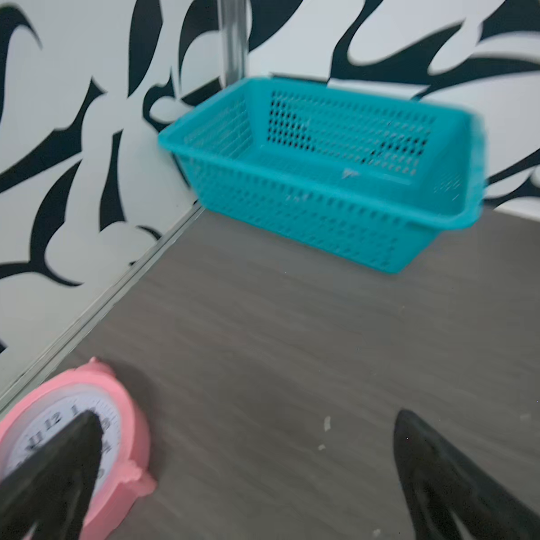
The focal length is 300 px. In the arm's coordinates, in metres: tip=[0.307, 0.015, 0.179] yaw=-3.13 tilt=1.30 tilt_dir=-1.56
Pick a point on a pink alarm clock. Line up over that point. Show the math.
Pink alarm clock: pixel (86, 387)
Spot straight below the gripper: (240, 532)
Error right in the picture ≈ -0.119 m
Error up in the picture ≈ 0.078 m
Picture right, in the arm's axes = (cos(yaw), sin(yaw)) = (cos(-3.13), sin(-3.13)) = (-1.000, -0.012)
Picture up, in the arm's axes = (-sin(yaw), cos(yaw)) = (0.012, -1.000)
Move = error right · picture right + error up · picture up = -0.119 · (-1.000, -0.012) + 0.078 · (0.012, -1.000) = (0.120, -0.077) m
Target = tip + move = (0.307, 0.015) + (0.120, -0.077) = (0.427, -0.062) m
Distance to move = √(0.120² + (-0.077)²) = 0.143 m
Lined up already (within 0.02 m)? 0.143 ≥ 0.02, so no
